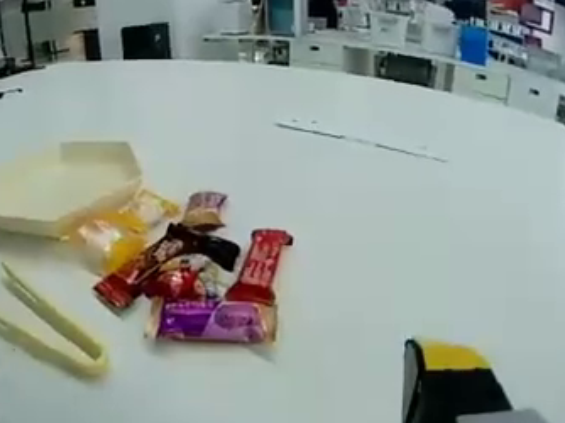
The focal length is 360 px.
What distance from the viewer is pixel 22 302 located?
0.733 ft

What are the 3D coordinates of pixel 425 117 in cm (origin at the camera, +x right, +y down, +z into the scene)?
(32.1, -19.5, 72.0)

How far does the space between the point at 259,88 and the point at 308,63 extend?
171.4 cm

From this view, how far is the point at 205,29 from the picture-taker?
9.637ft

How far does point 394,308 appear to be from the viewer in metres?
0.261

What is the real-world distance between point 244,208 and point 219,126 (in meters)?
0.275

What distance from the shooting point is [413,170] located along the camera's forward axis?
482 millimetres

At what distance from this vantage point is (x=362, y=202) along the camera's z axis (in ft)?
1.303

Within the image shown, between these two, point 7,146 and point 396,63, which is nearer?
point 7,146

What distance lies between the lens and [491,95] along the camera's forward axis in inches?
76.09

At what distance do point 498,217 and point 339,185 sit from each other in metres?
0.210

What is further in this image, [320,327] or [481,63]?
[481,63]

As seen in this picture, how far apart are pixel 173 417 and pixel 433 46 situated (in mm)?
2594

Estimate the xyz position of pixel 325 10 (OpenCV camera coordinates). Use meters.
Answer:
(0.623, -2.329, 3.748)

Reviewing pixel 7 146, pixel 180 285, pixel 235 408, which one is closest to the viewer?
pixel 235 408

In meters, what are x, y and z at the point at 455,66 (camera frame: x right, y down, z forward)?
(1.195, -0.899, 2.023)

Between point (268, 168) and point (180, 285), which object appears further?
point (268, 168)

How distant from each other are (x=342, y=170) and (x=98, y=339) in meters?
0.358

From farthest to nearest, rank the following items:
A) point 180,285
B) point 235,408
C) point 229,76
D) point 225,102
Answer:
point 229,76 > point 225,102 > point 180,285 > point 235,408

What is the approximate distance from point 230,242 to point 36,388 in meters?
0.195

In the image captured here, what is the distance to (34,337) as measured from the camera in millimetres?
196

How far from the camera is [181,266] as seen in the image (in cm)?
25.6

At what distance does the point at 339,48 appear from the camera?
2278 mm
